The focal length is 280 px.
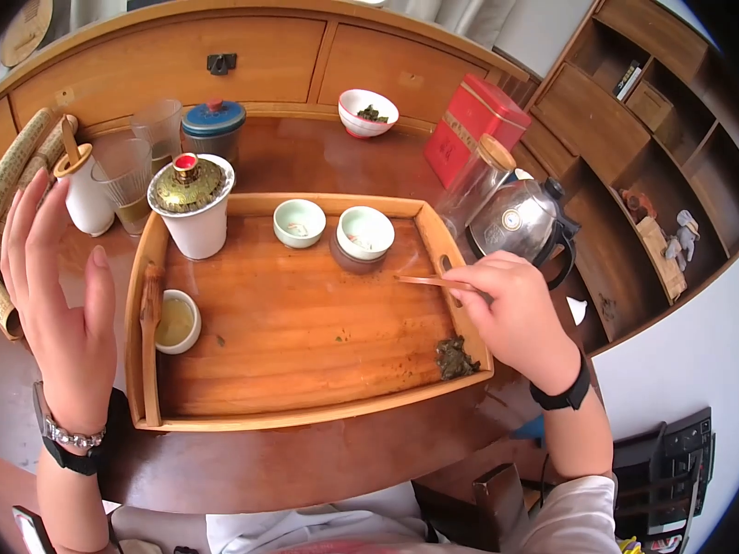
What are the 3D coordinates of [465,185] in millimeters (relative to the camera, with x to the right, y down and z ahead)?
(142, -134, 383)

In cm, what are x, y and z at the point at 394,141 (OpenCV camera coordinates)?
(5.0, -26.3, 50.2)

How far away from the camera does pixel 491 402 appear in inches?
14.63

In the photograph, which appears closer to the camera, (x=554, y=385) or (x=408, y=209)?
(x=554, y=385)

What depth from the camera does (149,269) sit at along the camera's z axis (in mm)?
203

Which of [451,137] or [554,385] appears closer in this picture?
[554,385]

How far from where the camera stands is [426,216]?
381 millimetres

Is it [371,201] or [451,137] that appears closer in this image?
[371,201]

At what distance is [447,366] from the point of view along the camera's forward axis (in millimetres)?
288

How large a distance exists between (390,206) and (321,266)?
0.13 metres

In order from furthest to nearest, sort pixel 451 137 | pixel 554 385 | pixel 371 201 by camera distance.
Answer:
1. pixel 451 137
2. pixel 371 201
3. pixel 554 385

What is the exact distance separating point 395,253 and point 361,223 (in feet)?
0.24

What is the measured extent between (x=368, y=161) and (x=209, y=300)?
0.33 m

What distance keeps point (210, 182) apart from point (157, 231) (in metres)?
0.10

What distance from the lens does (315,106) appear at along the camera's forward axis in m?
0.47

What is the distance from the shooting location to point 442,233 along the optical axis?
35.7cm

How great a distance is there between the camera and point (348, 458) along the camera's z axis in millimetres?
224

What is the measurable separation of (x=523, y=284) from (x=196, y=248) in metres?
0.29

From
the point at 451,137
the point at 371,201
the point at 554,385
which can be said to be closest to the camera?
the point at 554,385

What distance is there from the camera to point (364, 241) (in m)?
0.30

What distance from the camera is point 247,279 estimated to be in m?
0.27

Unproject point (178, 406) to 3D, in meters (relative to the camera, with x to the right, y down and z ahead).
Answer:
(-0.165, 0.112, 0.186)

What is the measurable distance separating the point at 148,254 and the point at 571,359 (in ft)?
1.32
